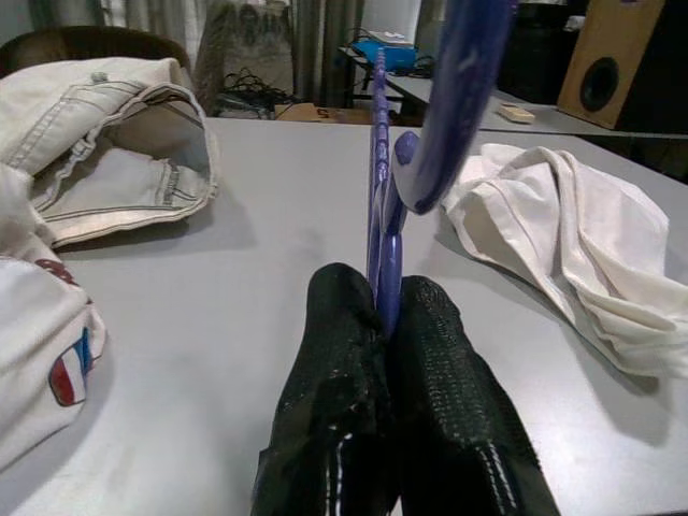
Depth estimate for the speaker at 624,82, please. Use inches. The camera is 34.8 inches from the speaker at 624,82.
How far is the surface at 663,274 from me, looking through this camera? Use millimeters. Looks like 359 millimeters.
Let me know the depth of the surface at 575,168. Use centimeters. I'd estimate 38.8 centimeters.
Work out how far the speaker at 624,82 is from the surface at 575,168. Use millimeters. Looks like 674 millimeters.
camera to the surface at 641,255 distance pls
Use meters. Close to 0.359 meters.
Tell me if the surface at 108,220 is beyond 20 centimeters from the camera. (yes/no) yes
